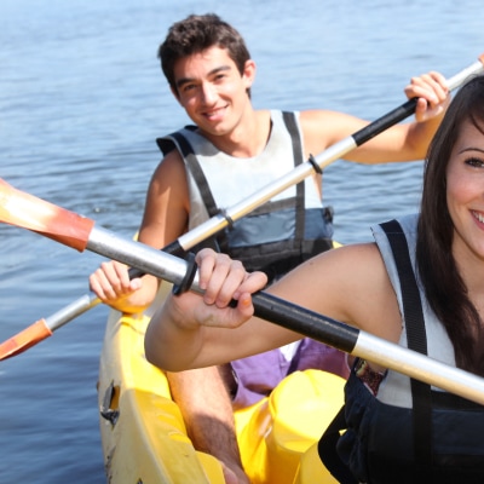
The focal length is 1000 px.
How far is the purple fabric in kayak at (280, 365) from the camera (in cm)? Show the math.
Edges: (233, 391), (347, 357)
Real size ≈ 36.1 cm
Size in the image = sqrt((347 - 233)^2 + (391 - 357)^2) = 119 px
Distance = focal length * real size / size in the image = 1000 * 36.1 / 119 = 303.4 cm
